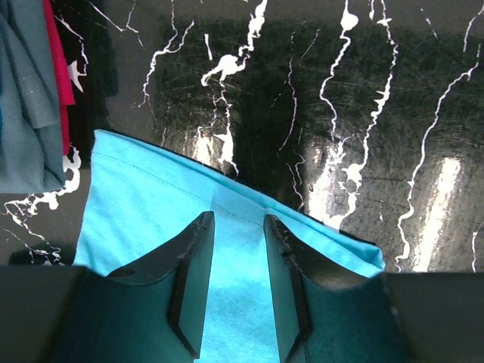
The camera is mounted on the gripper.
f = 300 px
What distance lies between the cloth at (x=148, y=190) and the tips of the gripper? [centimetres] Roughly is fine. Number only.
5
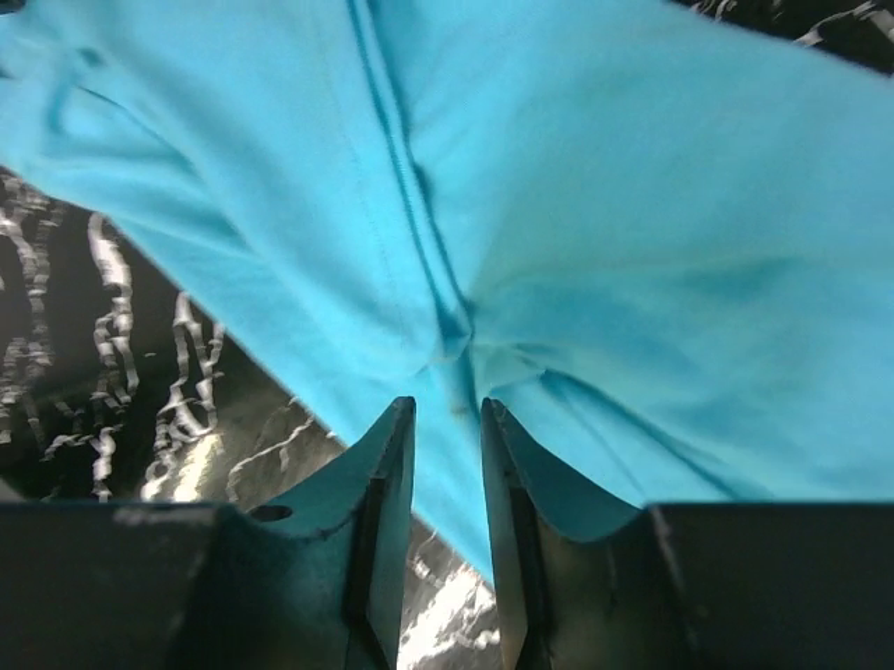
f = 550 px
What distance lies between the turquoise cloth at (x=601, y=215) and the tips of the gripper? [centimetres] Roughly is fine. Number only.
7
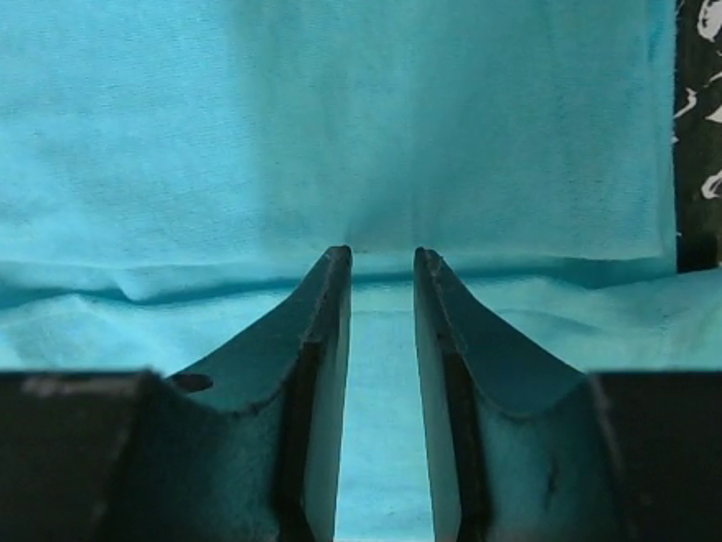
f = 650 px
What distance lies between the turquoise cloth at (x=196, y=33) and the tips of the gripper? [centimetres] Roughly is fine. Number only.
7
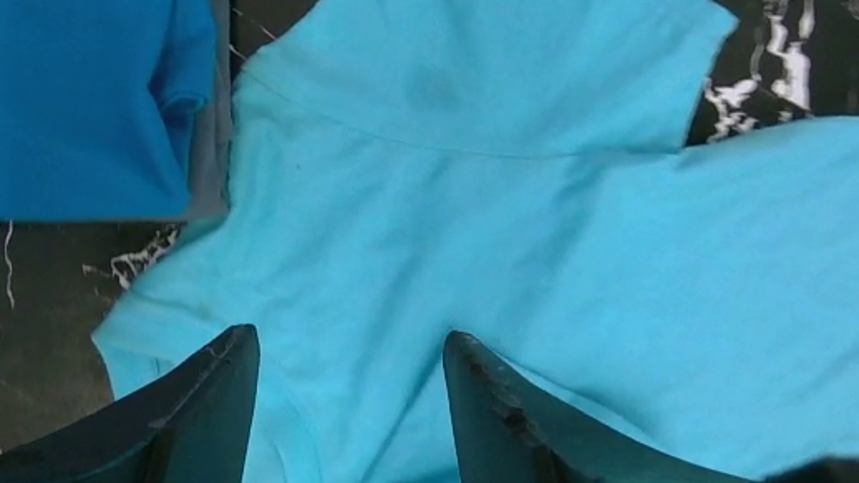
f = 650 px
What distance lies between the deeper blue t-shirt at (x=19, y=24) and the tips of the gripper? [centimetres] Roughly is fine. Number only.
18
